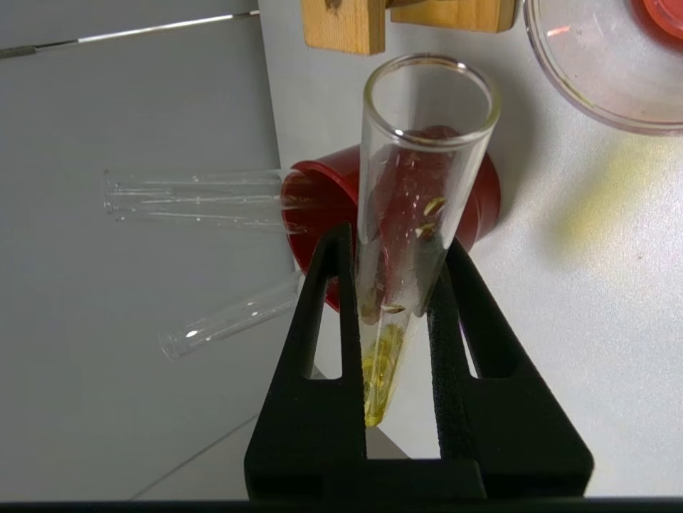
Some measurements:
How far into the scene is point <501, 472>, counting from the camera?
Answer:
6.5 centimetres.
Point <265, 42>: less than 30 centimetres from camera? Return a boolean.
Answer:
False
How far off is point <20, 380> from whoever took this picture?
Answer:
36.0 centimetres.
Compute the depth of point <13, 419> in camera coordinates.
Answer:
36.8 centimetres.
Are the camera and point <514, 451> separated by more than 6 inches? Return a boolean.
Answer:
False
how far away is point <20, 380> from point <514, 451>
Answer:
40.8 centimetres.
